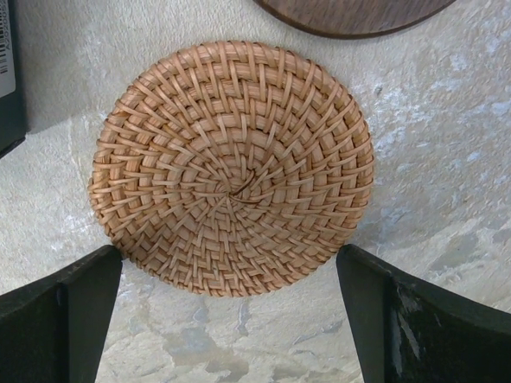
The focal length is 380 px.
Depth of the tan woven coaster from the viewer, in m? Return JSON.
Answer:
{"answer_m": 0.131}
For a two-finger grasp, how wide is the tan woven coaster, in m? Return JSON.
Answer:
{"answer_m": 0.094}
